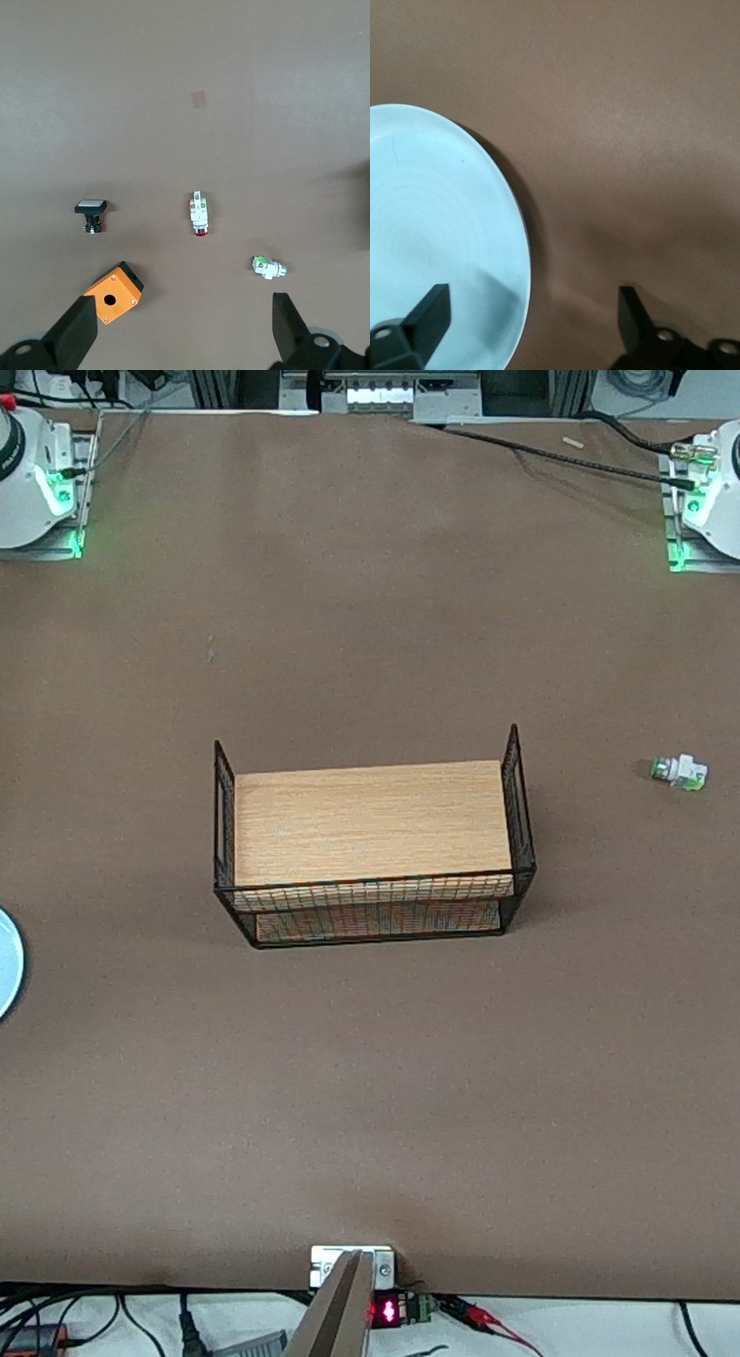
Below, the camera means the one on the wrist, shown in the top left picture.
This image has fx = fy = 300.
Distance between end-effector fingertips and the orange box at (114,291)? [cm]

42.2

